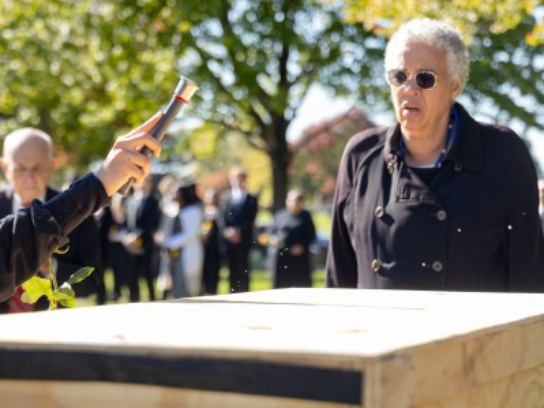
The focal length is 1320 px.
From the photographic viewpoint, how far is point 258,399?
2.05 m

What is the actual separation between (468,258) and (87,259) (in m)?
2.38

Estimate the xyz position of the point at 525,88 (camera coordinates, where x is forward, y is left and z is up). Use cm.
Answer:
(2556, -487, 222)

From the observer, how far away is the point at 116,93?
2908cm

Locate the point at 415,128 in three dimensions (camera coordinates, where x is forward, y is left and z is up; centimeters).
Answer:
(476, -51, 27)

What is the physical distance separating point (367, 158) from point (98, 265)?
7.11ft

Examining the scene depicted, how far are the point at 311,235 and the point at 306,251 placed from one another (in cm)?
33

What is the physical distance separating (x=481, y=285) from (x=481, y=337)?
2133mm

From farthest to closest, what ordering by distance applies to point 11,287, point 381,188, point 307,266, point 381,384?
point 307,266
point 381,188
point 11,287
point 381,384

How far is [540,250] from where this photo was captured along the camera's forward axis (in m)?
4.62

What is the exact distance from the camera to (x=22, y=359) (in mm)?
2191

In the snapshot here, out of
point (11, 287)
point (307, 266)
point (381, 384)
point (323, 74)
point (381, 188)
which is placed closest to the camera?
point (381, 384)

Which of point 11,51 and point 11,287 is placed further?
point 11,51

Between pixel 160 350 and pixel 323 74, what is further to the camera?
pixel 323 74

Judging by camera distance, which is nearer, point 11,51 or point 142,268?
point 142,268

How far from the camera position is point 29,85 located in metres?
29.9

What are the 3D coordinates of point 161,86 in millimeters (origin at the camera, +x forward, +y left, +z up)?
(28355, 2379, 2527)

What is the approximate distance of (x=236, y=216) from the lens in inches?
806

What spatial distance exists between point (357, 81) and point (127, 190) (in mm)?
23947

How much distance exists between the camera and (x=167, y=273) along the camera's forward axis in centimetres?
2061

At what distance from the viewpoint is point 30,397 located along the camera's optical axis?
7.24 ft

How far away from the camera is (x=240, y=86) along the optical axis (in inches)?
1089

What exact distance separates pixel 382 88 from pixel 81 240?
20.8 metres
